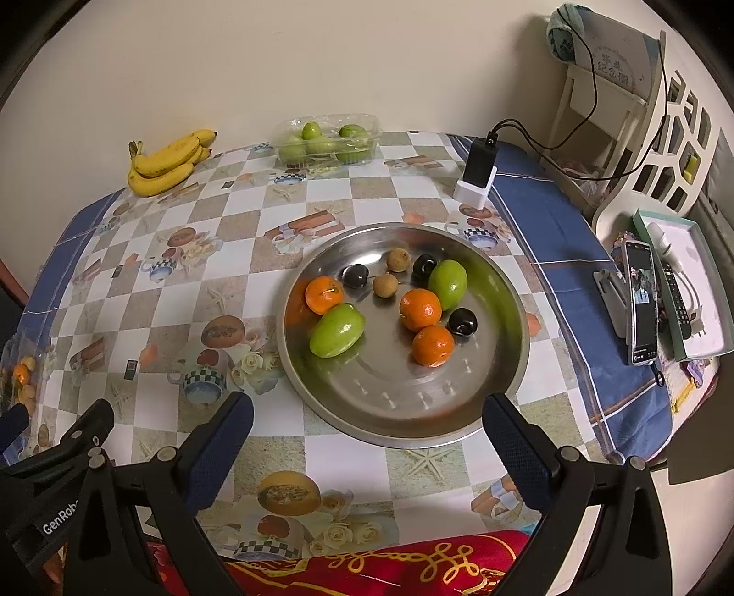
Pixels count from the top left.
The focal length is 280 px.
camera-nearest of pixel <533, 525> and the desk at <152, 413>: pixel <533, 525>
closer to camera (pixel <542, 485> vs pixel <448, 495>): pixel <542, 485>
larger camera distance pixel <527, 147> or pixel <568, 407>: pixel <527, 147>
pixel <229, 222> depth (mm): 355
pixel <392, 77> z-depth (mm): 404
